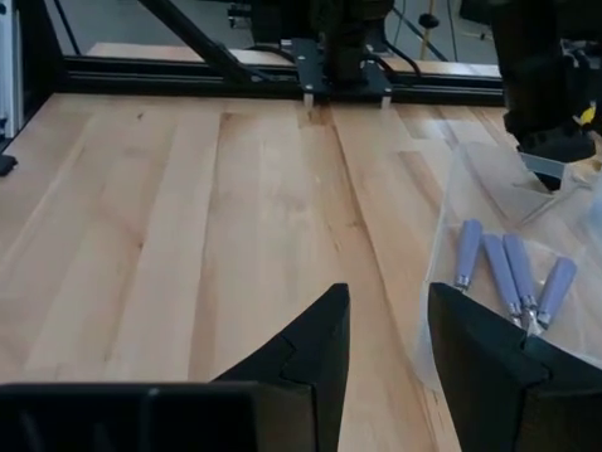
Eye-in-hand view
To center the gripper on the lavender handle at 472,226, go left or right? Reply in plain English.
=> Relative to the end effector, the lavender handle at 472,226 falls on the right.
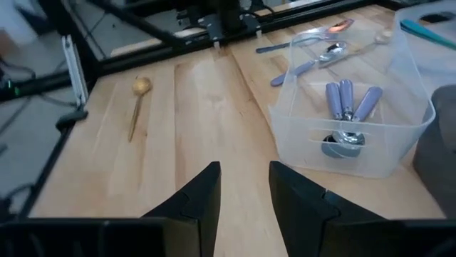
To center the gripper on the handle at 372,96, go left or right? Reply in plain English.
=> Relative to the end effector, the handle at 372,96 falls on the right.
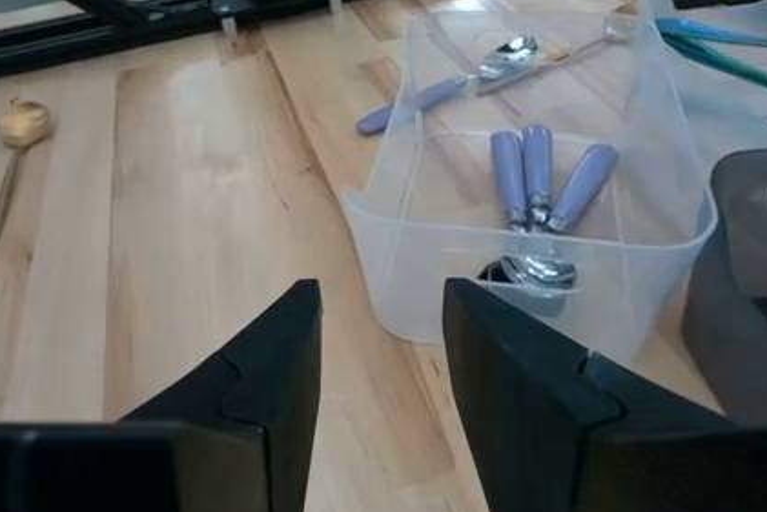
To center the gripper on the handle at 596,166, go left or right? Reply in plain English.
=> Relative to the end effector, the handle at 596,166 falls on the right.
